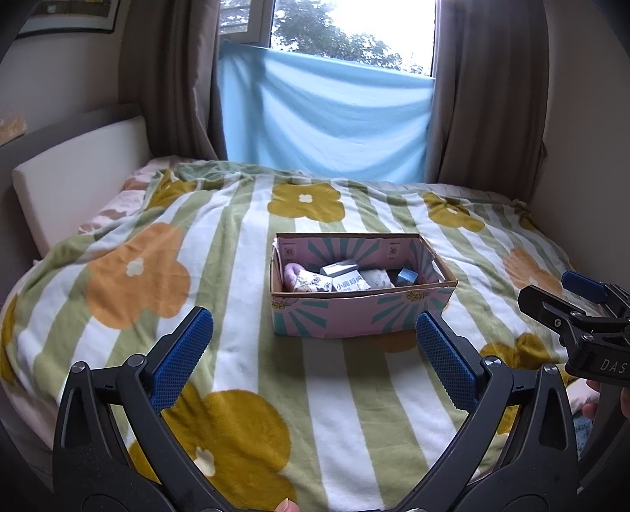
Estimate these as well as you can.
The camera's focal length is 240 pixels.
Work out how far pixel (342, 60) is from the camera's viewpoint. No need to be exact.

93 cm

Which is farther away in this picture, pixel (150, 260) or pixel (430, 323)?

pixel (150, 260)

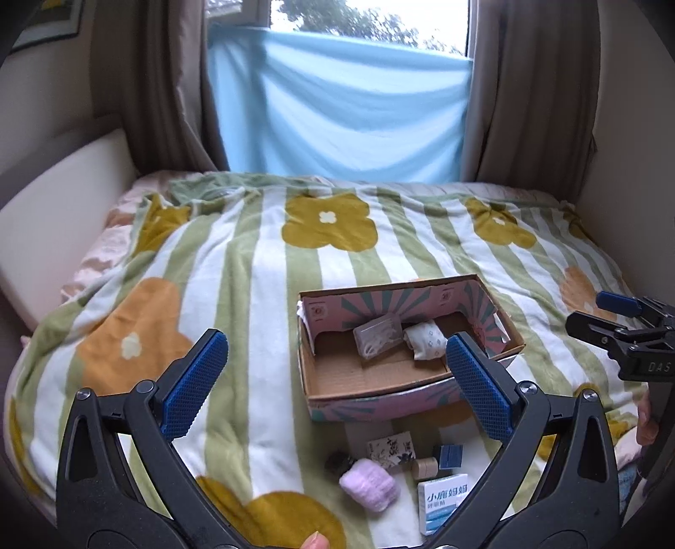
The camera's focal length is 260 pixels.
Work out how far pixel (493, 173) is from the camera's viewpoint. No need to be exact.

97 cm

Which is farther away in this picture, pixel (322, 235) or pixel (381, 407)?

pixel (322, 235)

